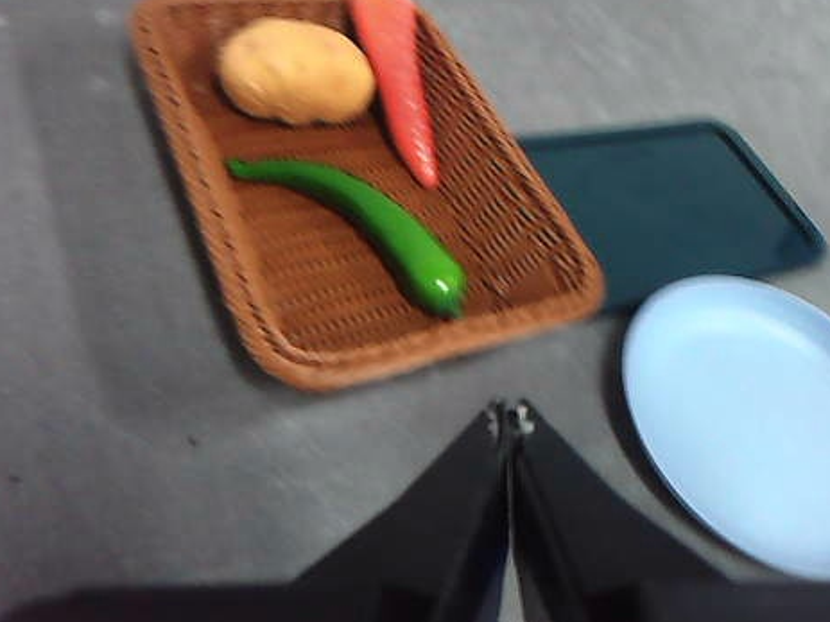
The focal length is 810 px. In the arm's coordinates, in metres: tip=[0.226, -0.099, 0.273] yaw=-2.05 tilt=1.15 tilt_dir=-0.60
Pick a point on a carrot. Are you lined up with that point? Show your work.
Carrot: at (398, 54)
Going straight down, the gripper lands: below the image
Gap right in the image: about -0.025 m
Gap up in the image: about 0.382 m
Image right, in the arm's axes = (cos(yaw), sin(yaw)) = (cos(-2.05), sin(-2.05)) = (-0.461, -0.887)
Image up, in the arm's axes = (-sin(yaw), cos(yaw)) = (0.887, -0.461)
Move = gap right * image right + gap up * image up = -0.025 * (-0.461, -0.887) + 0.382 * (0.887, -0.461) = (0.350, -0.154) m
Target = tip + move = (0.226, -0.099) + (0.350, -0.154) = (0.576, -0.253) m
Length of the move = sqrt(0.350^2 + (-0.154)^2) = 0.382 m
Lined up (within 0.02 m)? 0.382 >= 0.02, so no
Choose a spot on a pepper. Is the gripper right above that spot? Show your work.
Pepper: at (363, 212)
Going straight down, the gripper lands: below the image
Gap right in the image: about -0.029 m
Gap up in the image: about 0.268 m
Image right, in the arm's axes = (cos(yaw), sin(yaw)) = (cos(-2.05), sin(-2.05)) = (-0.461, -0.887)
Image up, in the arm's axes = (-sin(yaw), cos(yaw)) = (0.887, -0.461)
Move = gap right * image right + gap up * image up = -0.029 * (-0.461, -0.887) + 0.268 * (0.887, -0.461) = (0.251, -0.098) m
Target = tip + move = (0.226, -0.099) + (0.251, -0.098) = (0.477, -0.197) m
Length of the move = sqrt(0.251^2 + (-0.098)^2) = 0.269 m
Lined up (within 0.02 m)? 0.269 >= 0.02, so no
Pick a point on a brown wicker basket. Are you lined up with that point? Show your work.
Brown wicker basket: at (515, 199)
Going straight down, the gripper lands: below the image
Gap right in the image: about 0.057 m
Gap up in the image: about 0.290 m
Image right, in the arm's axes = (cos(yaw), sin(yaw)) = (cos(-2.05), sin(-2.05)) = (-0.461, -0.887)
Image up, in the arm's axes = (-sin(yaw), cos(yaw)) = (0.887, -0.461)
Move = gap right * image right + gap up * image up = 0.057 * (-0.461, -0.887) + 0.290 * (0.887, -0.461) = (0.231, -0.184) m
Target = tip + move = (0.226, -0.099) + (0.231, -0.184) = (0.457, -0.283) m
Length of the move = sqrt(0.231^2 + (-0.184)^2) = 0.295 m
Lined up (within 0.02 m)? 0.295 >= 0.02, so no
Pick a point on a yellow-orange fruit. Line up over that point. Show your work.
Yellow-orange fruit: at (294, 74)
Going straight down, the gripper lands: below the image
Gap right in the image: about -0.082 m
Gap up in the image: about 0.342 m
Image right, in the arm's axes = (cos(yaw), sin(yaw)) = (cos(-2.05), sin(-2.05)) = (-0.461, -0.887)
Image up, in the arm's axes = (-sin(yaw), cos(yaw)) = (0.887, -0.461)
Move = gap right * image right + gap up * image up = -0.082 * (-0.461, -0.887) + 0.342 * (0.887, -0.461) = (0.341, -0.085) m
Target = tip + move = (0.226, -0.099) + (0.341, -0.085) = (0.567, -0.184) m
Length of the move = sqrt(0.341^2 + (-0.085)^2) = 0.351 m
Lined up before the move (within 0.02 m)? 0.351 >= 0.02, so no
